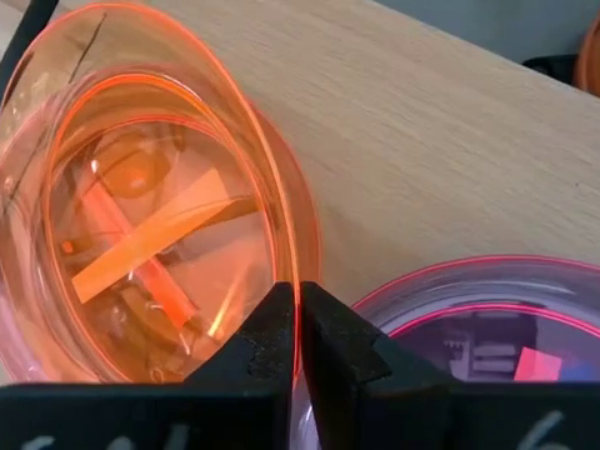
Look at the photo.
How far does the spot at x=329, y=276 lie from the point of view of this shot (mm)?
161 mm
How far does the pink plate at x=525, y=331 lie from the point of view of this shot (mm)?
142 mm
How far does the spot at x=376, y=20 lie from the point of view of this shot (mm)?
163 mm
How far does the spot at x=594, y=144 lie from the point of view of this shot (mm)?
150 mm
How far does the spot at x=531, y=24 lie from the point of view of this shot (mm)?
1093 mm
